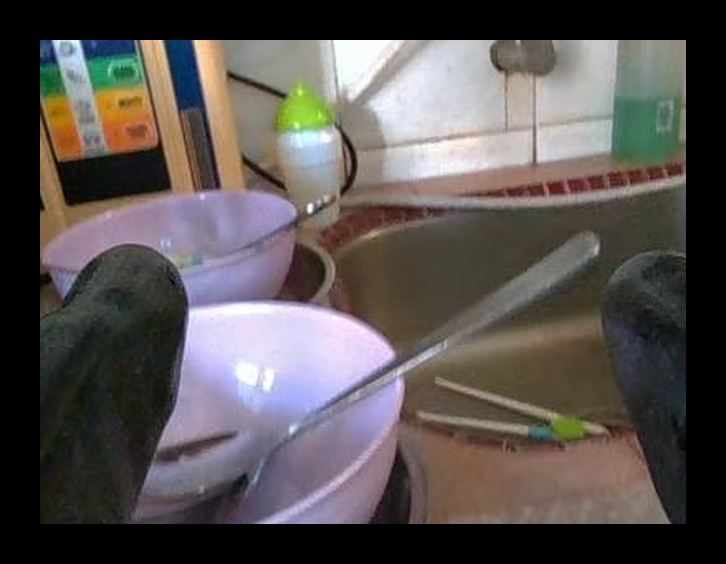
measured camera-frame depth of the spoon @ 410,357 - 22 centimetres.
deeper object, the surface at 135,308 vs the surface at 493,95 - The surface at 493,95.
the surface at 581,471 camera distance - 27 centimetres.
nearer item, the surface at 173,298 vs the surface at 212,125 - The surface at 173,298.
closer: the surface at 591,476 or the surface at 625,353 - The surface at 625,353.
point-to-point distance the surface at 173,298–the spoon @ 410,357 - 13 centimetres.
